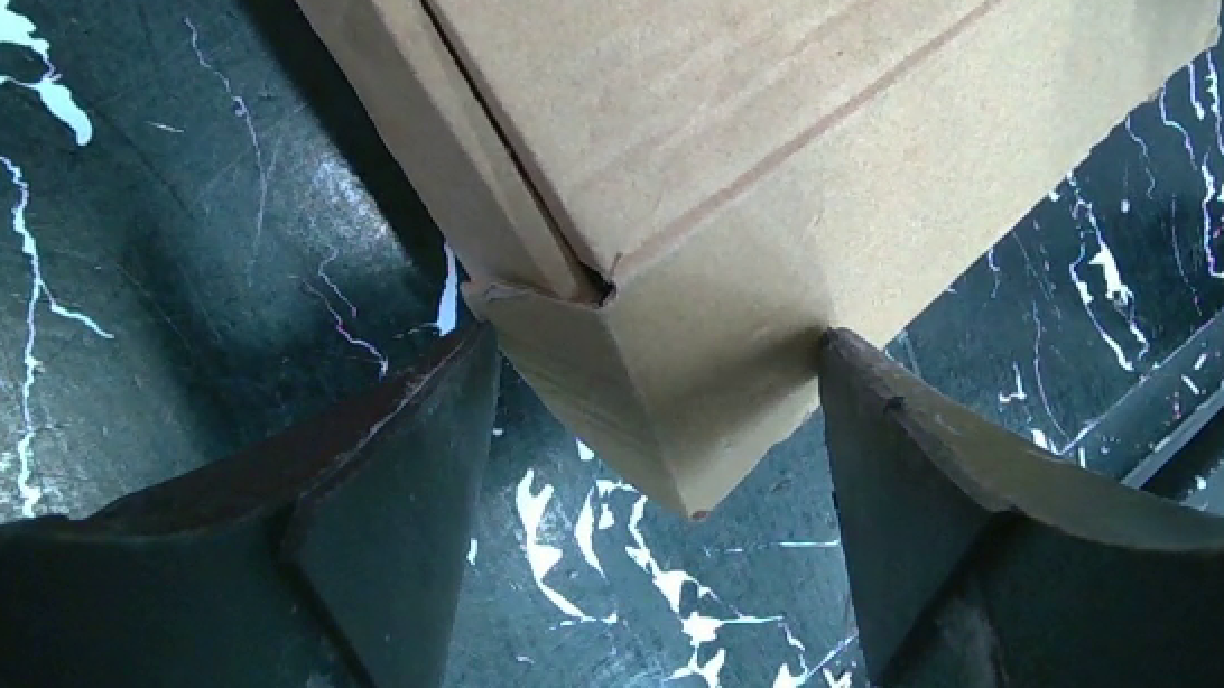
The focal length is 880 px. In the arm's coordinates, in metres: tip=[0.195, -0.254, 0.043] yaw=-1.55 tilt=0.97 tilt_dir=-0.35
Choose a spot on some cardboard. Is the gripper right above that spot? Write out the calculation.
Cardboard: pixel (729, 1)
Where the gripper would land: (653, 347)
Gap right in the image: about -0.002 m
Gap up in the image: about 0.053 m
Image right, in the arm's axes = (cos(yaw), sin(yaw)) = (cos(-1.55), sin(-1.55)) = (0.021, -1.000)
Image up, in the arm's axes = (-sin(yaw), cos(yaw)) = (1.000, 0.021)
Move = gap right * image right + gap up * image up = -0.002 * (0.021, -1.000) + 0.053 * (1.000, 0.021) = (0.053, 0.003) m
Target = tip + move = (0.195, -0.254) + (0.053, 0.003) = (0.248, -0.251) m
Distance to move = sqrt(0.053^2 + 0.003^2) = 0.053 m
Lined up (within 0.02 m)? 0.053 >= 0.02, so no
